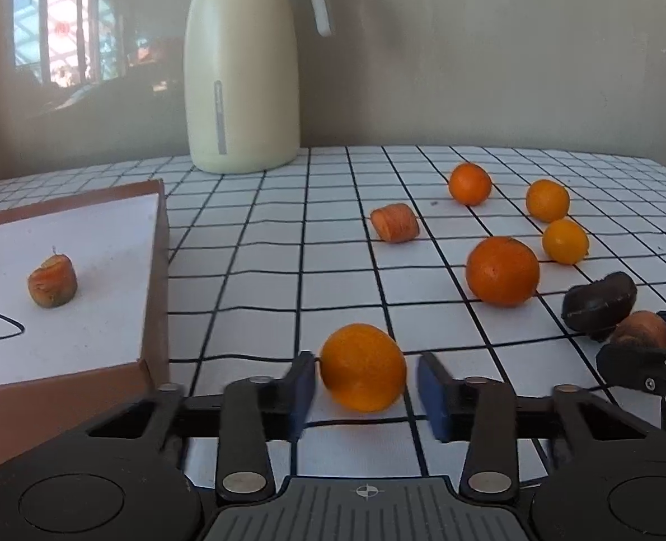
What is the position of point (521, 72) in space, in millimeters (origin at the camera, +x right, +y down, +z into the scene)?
(275, -295, 526)

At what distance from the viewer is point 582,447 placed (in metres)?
0.064

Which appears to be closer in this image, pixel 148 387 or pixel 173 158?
pixel 148 387

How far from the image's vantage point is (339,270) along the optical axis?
0.882 feet

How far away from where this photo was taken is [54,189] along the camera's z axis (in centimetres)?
45.1

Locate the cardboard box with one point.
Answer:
[155,278]

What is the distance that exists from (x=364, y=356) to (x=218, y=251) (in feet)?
0.582

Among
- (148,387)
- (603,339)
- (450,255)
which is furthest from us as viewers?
(450,255)

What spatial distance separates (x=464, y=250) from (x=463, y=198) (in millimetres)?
84

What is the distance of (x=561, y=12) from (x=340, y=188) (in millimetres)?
462

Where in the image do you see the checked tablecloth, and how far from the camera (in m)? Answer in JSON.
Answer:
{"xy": [267, 267], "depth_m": 0.275}

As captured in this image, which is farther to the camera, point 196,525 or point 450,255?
point 450,255

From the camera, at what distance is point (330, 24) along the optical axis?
0.396 meters

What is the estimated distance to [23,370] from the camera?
17.9 centimetres

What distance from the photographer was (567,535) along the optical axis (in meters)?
0.044

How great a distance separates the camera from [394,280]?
0.256 m

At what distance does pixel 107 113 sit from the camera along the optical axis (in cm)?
54.1

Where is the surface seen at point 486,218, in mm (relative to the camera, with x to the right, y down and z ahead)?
(129, -44, 336)

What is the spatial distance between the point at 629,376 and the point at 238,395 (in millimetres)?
155
